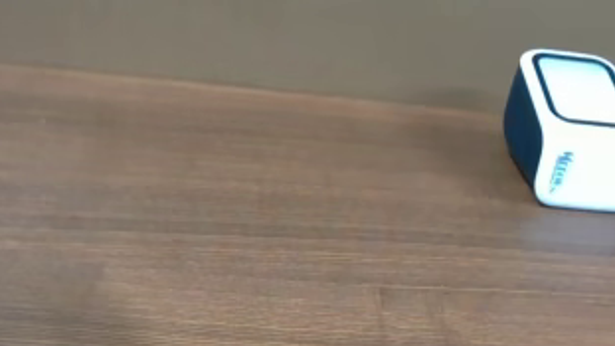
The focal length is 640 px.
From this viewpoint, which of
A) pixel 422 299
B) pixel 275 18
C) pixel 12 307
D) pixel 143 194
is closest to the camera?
pixel 12 307

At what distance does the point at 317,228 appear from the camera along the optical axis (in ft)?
1.439

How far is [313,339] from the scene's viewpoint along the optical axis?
35.0 cm

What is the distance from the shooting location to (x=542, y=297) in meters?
0.404

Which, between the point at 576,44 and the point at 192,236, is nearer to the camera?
the point at 192,236

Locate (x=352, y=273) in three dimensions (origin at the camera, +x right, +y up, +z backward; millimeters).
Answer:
(28, -63, -401)

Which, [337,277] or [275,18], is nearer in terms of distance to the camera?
[337,277]

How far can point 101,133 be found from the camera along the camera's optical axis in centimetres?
51.3

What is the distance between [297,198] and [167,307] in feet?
0.472

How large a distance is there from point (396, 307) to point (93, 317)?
6.70 inches

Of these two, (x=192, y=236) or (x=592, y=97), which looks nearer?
(x=192, y=236)

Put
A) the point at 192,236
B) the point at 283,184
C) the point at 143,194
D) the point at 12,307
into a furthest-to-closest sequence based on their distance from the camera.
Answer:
the point at 283,184
the point at 143,194
the point at 192,236
the point at 12,307

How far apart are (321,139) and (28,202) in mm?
241

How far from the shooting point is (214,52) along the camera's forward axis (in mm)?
609

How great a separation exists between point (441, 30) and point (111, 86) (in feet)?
1.028

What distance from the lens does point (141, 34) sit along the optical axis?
597 mm

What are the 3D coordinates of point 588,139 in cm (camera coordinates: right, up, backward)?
(20.8, 2.5, -47.6)

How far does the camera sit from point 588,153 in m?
0.476

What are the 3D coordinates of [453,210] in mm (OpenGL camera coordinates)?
(109, -28, -479)

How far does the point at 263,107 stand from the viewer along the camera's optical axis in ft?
1.950

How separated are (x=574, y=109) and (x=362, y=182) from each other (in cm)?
17.3

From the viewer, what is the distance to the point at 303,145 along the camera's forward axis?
0.538 metres

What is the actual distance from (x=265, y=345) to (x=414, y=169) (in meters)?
0.235
